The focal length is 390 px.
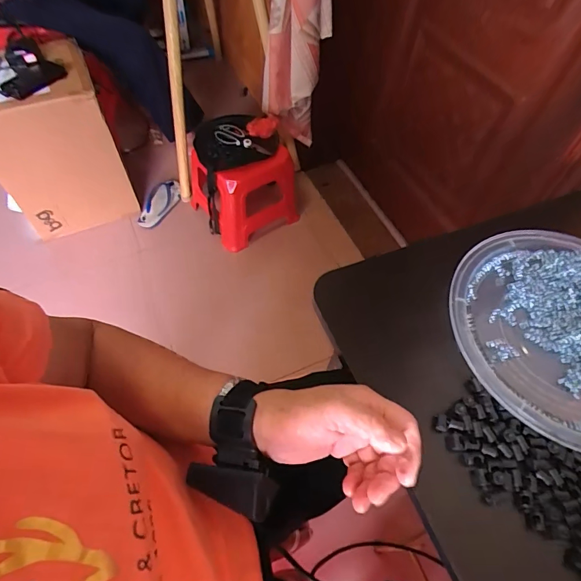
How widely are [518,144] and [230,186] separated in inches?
30.69

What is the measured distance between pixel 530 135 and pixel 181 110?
109.0 centimetres

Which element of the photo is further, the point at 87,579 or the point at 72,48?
the point at 72,48

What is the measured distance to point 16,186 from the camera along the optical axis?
1.27 metres

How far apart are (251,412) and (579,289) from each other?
367mm

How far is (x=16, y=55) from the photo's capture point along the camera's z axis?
1.11 m

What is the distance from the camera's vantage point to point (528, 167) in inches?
38.79

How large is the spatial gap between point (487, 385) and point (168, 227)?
48.71 inches

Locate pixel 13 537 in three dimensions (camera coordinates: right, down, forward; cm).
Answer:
(-13.0, 11.6, 18.6)

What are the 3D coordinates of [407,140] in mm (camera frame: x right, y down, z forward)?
(403, -516, 1356)

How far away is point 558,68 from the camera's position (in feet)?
2.52

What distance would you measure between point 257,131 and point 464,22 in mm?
628

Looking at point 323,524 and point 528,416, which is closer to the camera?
point 528,416

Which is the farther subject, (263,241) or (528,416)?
(263,241)

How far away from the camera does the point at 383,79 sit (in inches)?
45.95

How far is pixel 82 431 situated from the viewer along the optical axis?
0.24 meters

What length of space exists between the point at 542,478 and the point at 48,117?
4.484ft

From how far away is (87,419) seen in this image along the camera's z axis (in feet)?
0.81

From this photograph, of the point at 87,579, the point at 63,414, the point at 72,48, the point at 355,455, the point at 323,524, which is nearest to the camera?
the point at 87,579

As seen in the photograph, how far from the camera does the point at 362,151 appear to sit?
145.2 centimetres

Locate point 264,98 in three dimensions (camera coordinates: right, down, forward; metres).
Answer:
(-0.090, -0.670, 1.378)

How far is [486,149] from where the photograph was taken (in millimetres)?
1047

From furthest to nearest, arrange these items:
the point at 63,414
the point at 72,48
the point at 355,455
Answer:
the point at 72,48, the point at 355,455, the point at 63,414
